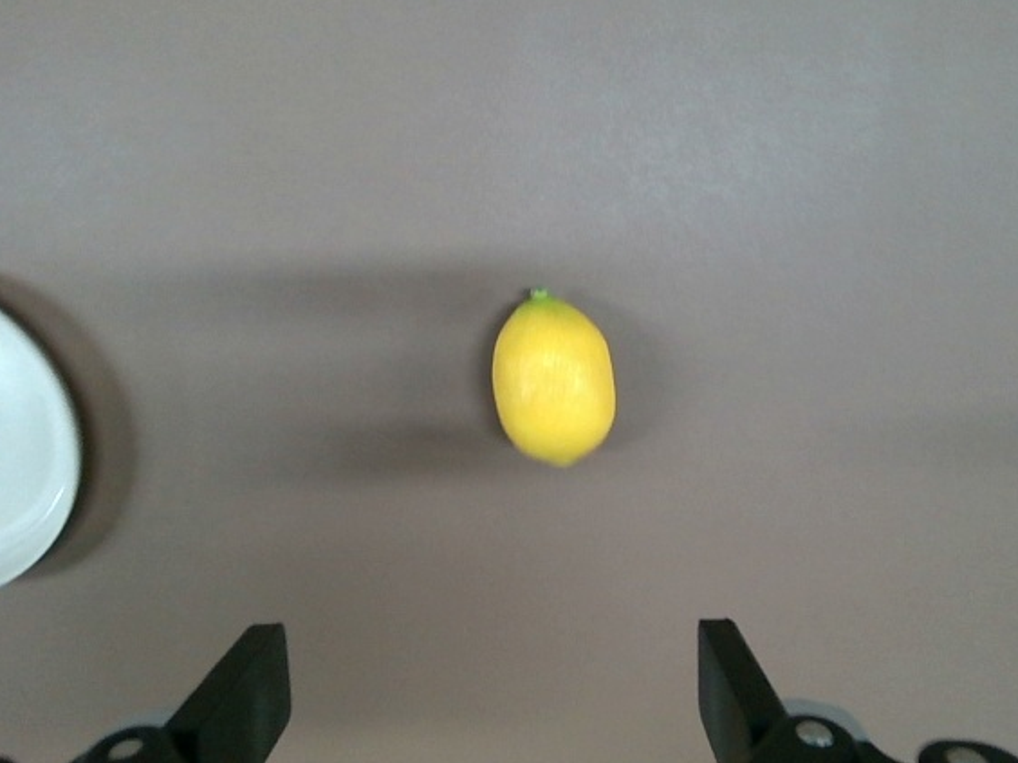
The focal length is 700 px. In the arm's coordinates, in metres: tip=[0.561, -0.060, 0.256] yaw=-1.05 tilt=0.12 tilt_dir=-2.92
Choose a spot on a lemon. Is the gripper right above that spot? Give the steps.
Lemon: at (555, 386)
Where the gripper would land: (529, 405)
Error right in the image ≈ 0.014 m
Error up in the image ≈ 0.010 m
Image right, in the arm's axes = (cos(yaw), sin(yaw)) = (cos(-1.05), sin(-1.05)) = (0.498, -0.867)
Image up, in the arm's axes = (-sin(yaw), cos(yaw)) = (0.867, 0.498)
Move = error right × image right + error up × image up = 0.014 × (0.498, -0.867) + 0.010 × (0.867, 0.498) = (0.016, -0.007) m
Goal = tip + move = (0.561, -0.060) + (0.016, -0.007) = (0.577, -0.067) m
Distance to move = √(0.016² + (-0.007)²) = 0.017 m
Lined up (within 0.02 m)? 0.017 < 0.02, so yes
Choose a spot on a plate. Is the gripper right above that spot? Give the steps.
Plate: at (20, 446)
Where the gripper would land: (529, 405)
Error right in the image ≈ -0.305 m
Error up in the image ≈ -0.037 m
Image right, in the arm's axes = (cos(yaw), sin(yaw)) = (cos(-1.05), sin(-1.05)) = (0.498, -0.867)
Image up, in the arm's axes = (-sin(yaw), cos(yaw)) = (0.867, 0.498)
Move = error right × image right + error up × image up = -0.305 × (0.498, -0.867) + (-0.037) × (0.867, 0.498) = (-0.184, 0.246) m
Goal = tip + move = (0.561, -0.060) + (-0.184, 0.246) = (0.377, 0.186) m
Distance to move = √((-0.184)² + 0.246²) = 0.307 m
Lined up (within 0.02 m)? 0.307 ≥ 0.02, so no
